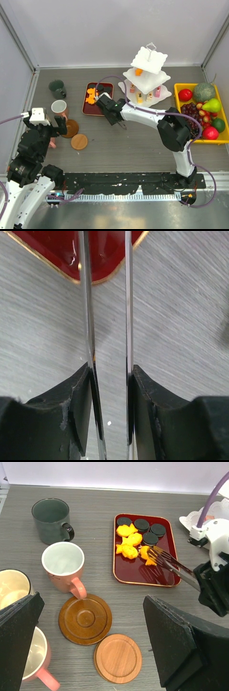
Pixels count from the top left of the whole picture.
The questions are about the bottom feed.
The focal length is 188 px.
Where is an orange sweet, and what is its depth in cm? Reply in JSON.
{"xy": [145, 551], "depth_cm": 48.7}
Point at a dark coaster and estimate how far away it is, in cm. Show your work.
Pixel: (85, 618)
Opposite edges: (58, 619), (111, 619)
Size in the image = 111 - 58 = 53 px
Physical size ≈ 11.0 cm
Distance from the camera = focal length · physical size / size in the image = 188 · 11.0 / 53 = 39.0 cm
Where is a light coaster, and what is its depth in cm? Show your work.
Pixel: (118, 658)
Opposite edges: (93, 658), (141, 658)
Size in the image = 141 - 93 = 48 px
Physical size ≈ 9.2 cm
Distance from the camera = focal length · physical size / size in the image = 188 · 9.2 / 48 = 36.0 cm
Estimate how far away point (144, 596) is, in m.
0.442
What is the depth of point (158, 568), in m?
0.484
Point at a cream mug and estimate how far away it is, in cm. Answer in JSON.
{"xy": [5, 588], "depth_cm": 37.9}
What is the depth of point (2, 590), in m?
0.376
